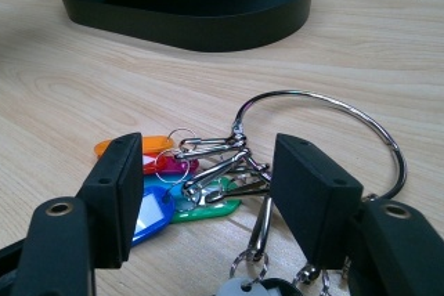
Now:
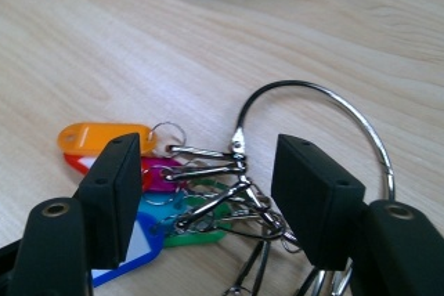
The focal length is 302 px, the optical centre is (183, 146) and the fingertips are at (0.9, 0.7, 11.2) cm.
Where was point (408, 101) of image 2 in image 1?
[406, 98]
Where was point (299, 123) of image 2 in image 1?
[299, 123]
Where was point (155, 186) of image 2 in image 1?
[167, 168]
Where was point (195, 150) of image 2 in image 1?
[202, 141]
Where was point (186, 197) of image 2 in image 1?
[195, 174]
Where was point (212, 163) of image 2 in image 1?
[216, 146]
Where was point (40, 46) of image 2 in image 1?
[90, 99]
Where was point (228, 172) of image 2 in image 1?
[231, 148]
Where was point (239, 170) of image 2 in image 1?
[240, 145]
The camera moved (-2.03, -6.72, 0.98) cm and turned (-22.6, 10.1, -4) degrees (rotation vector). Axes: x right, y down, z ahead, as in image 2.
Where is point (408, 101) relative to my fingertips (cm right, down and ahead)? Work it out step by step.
In image 1: (406, 98)
Lens distortion: small
Without the rotation = (406, 98) rotated by (22.6, -10.1, 4) degrees = (362, -10)
Disparity in y = -10 - 101 = -111 px
Pixels from centre = -10 - 146 = -156 px
Depth = (focal length · move down - pixels from centre · move ahead) / disparity = (302 · (-6.72) - (-156) · 0.98) / (-111) = (-2029.44 - (-152.88)) / (-111) = -1876.56 / (-111) = 16.9 cm
Right of the camera ≈ 12.8 cm
Down from the camera ≈ -2.5 cm
From the fingertips = (right, down, depth) - fingertips = (12.8, -2.5, 16.9) - (0.9, 0.7, 11.2) = (11.9, -3.2, 5.7) cm
Is that point where the fingertips would close? no
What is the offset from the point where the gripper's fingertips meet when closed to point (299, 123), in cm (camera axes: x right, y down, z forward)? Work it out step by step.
In image 1: (299, 123)
Lens distortion: small
Without the rotation = (299, 123) rotated by (22.6, -10.1, 4) degrees = (255, 4)
Disparity in y = 4 - 123 = -119 px
Pixels from centre = 4 - 146 = -142 px
Depth = (focal length · move down - pixels from centre · move ahead) / disparity = (302 · (-6.72) - (-142) · 0.98) / (-119) = (-2029.44 - (-139.16)) / (-119) = -1890.28 / (-119) = 15.9 cm
Right of the camera = (x - centre x) · depth / focal length = (299 - 183) · 15.9 / 302 = 6.1 cm
Down from the camera = (y - centre y) · depth / focal length = (123 - 146) · 15.9 / 302 = -1.2 cm
From the fingertips = (right, down, depth) - fingertips = (6.1, -1.2, 15.9) - (0.9, 0.7, 11.2) = (5.2, -1.9, 4.7) cm
Is that point where the fingertips would close? no
